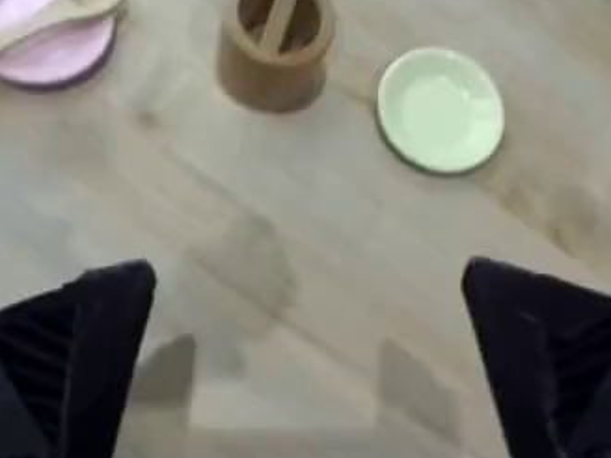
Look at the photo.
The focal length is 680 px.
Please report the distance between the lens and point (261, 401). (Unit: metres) Depth: 0.352 m.
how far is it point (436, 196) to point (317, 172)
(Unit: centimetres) About 7.3 cm apart.
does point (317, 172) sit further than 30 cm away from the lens Yes
